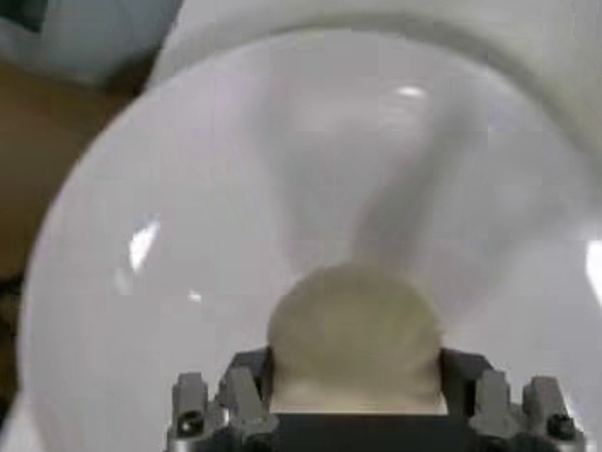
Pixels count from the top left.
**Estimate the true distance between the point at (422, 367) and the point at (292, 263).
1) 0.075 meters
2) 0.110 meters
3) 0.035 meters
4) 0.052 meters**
2) 0.110 meters

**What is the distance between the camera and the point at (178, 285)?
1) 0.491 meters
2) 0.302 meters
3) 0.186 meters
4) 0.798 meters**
2) 0.302 meters

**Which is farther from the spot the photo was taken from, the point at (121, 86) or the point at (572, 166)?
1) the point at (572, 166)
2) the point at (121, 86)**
2) the point at (121, 86)

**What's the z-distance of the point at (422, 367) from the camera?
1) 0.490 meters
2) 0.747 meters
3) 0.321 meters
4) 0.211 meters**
4) 0.211 meters

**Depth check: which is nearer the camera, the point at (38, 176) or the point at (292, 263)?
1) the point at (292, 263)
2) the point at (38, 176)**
1) the point at (292, 263)

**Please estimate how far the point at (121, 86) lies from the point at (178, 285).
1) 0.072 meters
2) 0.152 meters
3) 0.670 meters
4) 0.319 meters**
3) 0.670 meters

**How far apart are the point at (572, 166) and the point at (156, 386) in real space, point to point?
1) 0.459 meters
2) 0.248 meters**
2) 0.248 meters

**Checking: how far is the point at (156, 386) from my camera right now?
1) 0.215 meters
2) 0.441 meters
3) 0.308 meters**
3) 0.308 meters

